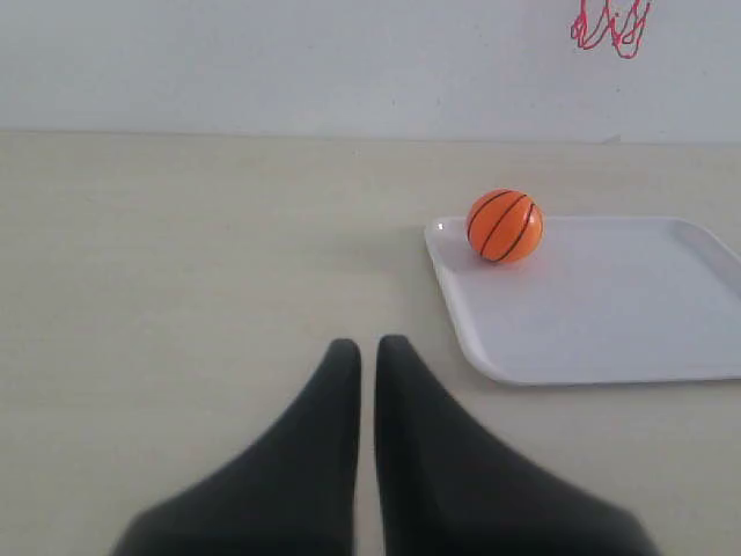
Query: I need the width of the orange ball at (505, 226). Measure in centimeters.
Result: 6 centimeters.
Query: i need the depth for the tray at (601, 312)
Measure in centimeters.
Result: 42 centimeters.
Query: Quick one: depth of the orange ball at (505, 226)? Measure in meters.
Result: 0.43 meters.
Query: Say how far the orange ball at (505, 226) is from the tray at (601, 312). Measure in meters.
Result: 0.09 meters.
